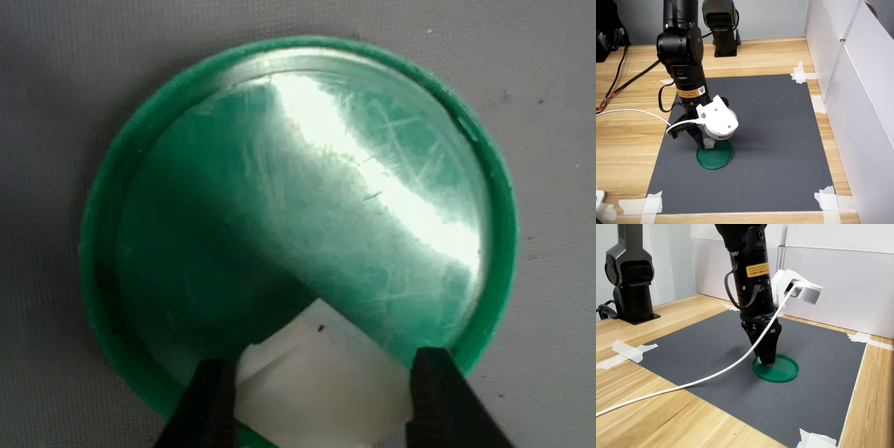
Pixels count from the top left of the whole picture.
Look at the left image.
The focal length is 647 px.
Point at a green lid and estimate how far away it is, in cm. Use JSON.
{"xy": [303, 184], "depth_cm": 13.0}
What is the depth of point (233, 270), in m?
0.134
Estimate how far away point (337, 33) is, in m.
0.125
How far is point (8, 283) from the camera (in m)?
0.130
